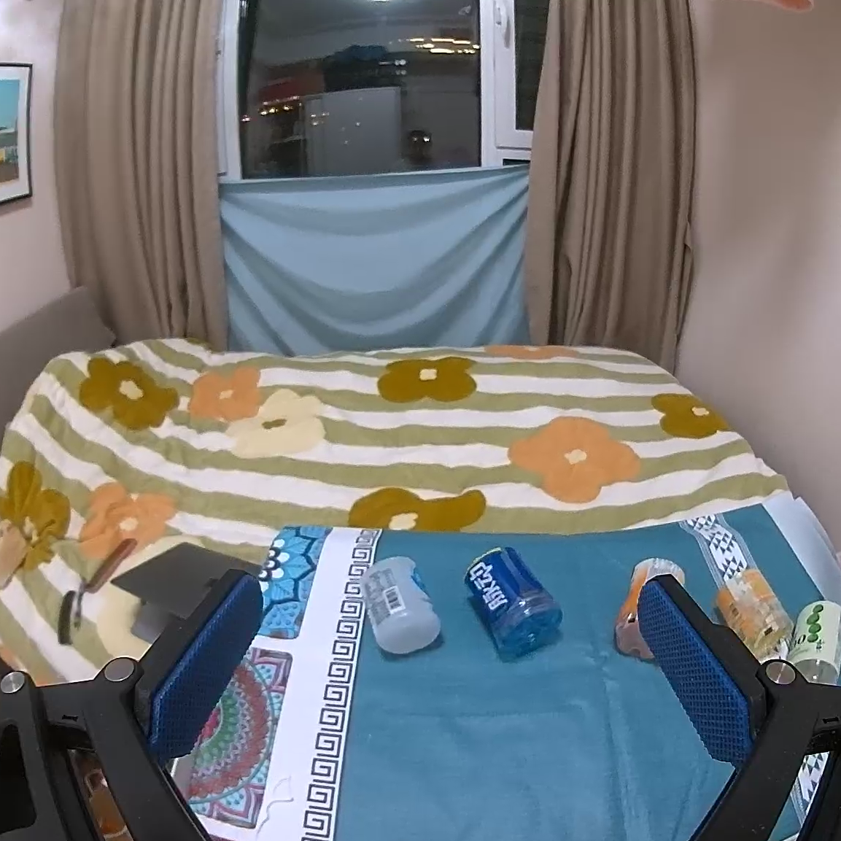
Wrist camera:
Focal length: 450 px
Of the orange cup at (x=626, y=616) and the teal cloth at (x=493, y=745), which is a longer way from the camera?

orange cup

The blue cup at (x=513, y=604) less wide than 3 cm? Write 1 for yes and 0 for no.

0

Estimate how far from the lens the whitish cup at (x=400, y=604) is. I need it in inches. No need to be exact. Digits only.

14

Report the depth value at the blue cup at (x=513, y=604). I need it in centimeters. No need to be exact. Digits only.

37

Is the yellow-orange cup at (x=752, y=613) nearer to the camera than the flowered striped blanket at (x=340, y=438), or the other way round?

yellow-orange cup

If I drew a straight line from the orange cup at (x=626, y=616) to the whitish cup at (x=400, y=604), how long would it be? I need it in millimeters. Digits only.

202

